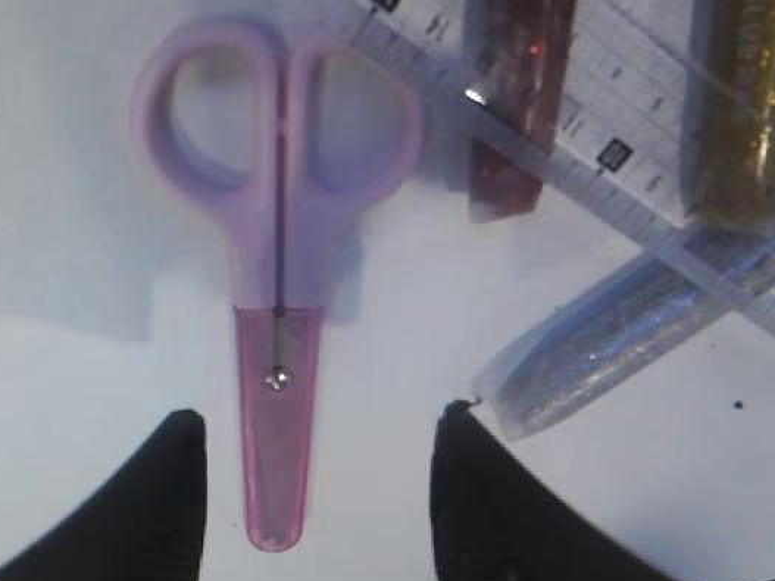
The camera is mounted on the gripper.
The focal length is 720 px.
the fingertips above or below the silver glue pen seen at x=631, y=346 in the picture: Below.
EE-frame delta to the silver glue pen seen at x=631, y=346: 6.5 centimeters to the right, 0.4 centimeters up, 3.5 centimeters forward.
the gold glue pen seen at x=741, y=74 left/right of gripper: Right.
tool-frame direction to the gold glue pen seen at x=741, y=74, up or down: Up.
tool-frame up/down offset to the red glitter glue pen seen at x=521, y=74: 6.0 centimeters up.
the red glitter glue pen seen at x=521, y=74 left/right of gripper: Right.
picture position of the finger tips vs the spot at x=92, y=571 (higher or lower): Higher.
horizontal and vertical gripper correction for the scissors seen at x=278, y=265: 0.8 centimeters to the left, 2.2 centimeters up.
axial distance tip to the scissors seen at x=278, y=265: 3.4 centimeters.
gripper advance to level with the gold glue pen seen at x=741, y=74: 3.3 centimeters.
